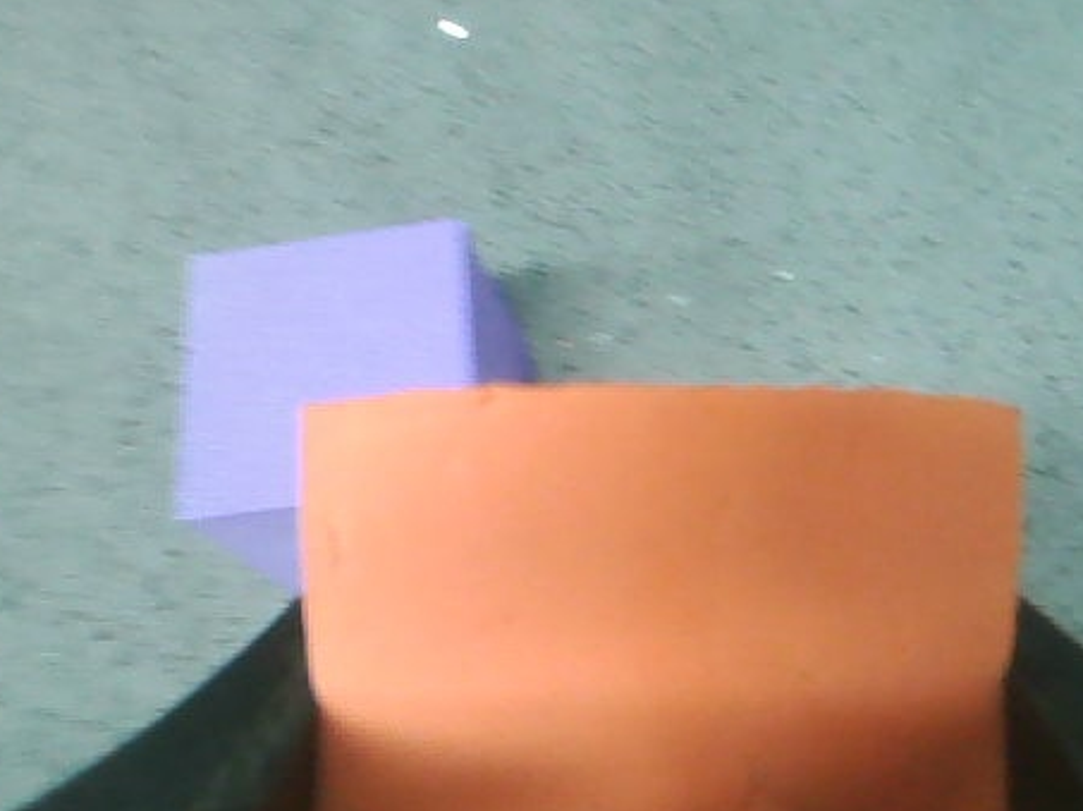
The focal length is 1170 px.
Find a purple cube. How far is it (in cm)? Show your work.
Location: (395, 307)
Edge pixels: (177, 485), (465, 226)
Size in pixels = sqrt((465 - 177)**2 + (485 - 226)**2) = 387 px
Real size ~ 7.8 cm
Depth = focal length * real size / size in pixels = 1170 * 7.8 / 387 = 23.6 cm
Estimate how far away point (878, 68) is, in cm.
33.2
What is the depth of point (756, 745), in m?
0.084
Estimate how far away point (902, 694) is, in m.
0.087
